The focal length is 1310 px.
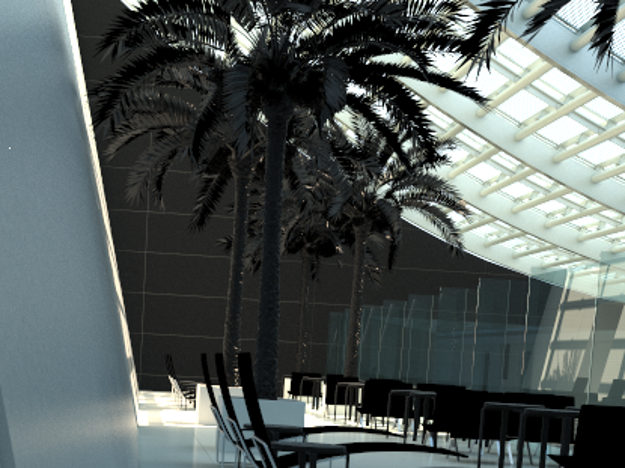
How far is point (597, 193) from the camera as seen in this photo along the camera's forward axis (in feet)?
96.7

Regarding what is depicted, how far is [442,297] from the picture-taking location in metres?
24.7

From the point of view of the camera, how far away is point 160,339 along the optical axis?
40.5m

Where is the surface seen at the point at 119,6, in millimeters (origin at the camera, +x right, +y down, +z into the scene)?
(-5794, -6605, 41295)

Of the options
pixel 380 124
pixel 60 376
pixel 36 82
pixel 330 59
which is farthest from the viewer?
pixel 380 124

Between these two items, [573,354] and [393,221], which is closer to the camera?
[573,354]

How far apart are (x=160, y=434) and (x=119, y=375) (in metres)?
7.04

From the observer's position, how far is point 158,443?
53.9 feet

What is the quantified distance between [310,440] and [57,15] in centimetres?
831

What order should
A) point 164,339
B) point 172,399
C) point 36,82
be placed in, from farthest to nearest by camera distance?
point 164,339 → point 172,399 → point 36,82

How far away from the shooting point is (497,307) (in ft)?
71.9

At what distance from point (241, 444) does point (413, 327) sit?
55.6 ft

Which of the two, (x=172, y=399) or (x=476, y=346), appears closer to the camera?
(x=476, y=346)

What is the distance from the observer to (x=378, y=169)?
23231mm

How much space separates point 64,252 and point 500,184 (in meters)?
29.3

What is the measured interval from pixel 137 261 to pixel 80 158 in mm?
29618

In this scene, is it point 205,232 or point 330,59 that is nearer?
point 330,59

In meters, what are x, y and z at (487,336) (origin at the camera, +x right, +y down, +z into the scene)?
(2.86, 1.68, 21.86)

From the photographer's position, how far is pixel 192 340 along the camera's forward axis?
40.7m

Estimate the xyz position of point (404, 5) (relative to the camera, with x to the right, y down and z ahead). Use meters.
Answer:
(1.03, -2.53, 15.97)

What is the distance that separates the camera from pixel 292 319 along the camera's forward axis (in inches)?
1619

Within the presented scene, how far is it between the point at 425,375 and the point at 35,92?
75.9 ft

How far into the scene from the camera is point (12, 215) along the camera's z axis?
2663mm
